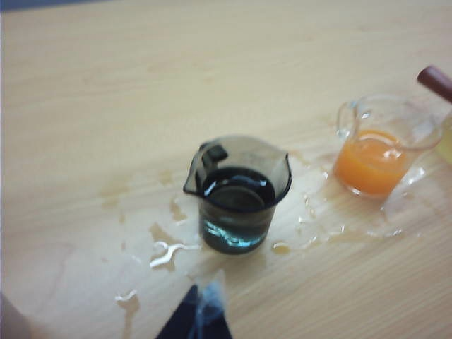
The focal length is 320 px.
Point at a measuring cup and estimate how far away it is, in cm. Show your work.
Position in the image: (239, 178)
Opposite edges: (207, 243), (257, 139)
Size in the image = sqrt((257 - 207)^2 + (243 - 139)^2) = 115 px
Actual size ≈ 7.6 cm
Depth = focal length * actual size / size in the image = 320 * 7.6 / 115 = 21.1 cm
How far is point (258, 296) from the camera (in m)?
0.199
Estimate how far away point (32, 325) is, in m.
0.178
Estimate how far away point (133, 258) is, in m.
0.209
